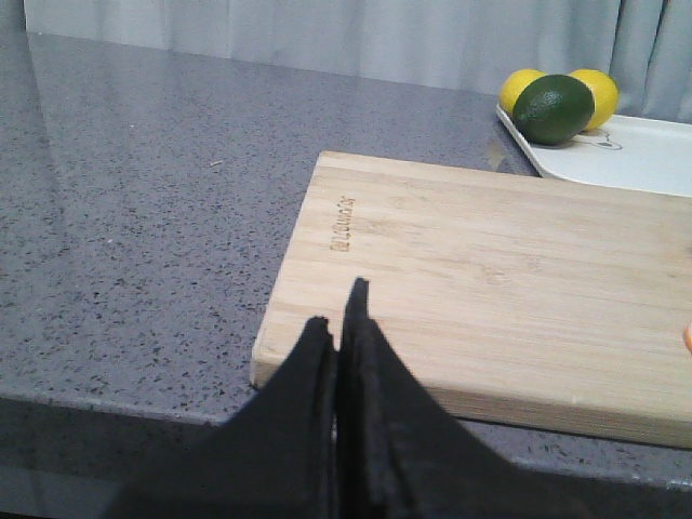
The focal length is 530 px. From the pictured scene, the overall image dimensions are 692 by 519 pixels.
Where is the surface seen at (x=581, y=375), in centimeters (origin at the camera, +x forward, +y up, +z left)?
(20.7, -5.4, -9.1)

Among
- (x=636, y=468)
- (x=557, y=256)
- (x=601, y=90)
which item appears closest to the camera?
(x=636, y=468)

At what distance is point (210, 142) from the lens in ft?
1.451

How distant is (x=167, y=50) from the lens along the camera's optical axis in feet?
2.501

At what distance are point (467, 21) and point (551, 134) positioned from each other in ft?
0.902

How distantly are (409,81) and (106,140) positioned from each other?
1.496ft

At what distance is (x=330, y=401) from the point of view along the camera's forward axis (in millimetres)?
98

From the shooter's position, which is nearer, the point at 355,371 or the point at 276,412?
the point at 276,412

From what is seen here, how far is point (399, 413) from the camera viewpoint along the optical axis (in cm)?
7.9

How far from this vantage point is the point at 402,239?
289 mm

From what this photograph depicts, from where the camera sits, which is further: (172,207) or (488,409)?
(172,207)

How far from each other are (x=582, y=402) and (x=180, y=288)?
18.0cm

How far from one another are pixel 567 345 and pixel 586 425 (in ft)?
0.115

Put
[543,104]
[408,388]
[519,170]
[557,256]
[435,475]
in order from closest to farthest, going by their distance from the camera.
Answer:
1. [435,475]
2. [408,388]
3. [557,256]
4. [519,170]
5. [543,104]

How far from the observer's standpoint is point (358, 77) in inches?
29.69

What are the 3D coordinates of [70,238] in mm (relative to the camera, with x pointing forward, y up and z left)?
(284, -2, 147)

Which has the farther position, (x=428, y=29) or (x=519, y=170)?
(x=428, y=29)

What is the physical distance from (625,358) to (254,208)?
0.731ft

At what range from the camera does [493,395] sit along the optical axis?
0.195m

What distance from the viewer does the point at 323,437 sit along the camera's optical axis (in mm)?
82

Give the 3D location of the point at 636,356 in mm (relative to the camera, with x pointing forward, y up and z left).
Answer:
(222, -50, -120)

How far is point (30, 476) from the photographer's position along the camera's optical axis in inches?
7.98
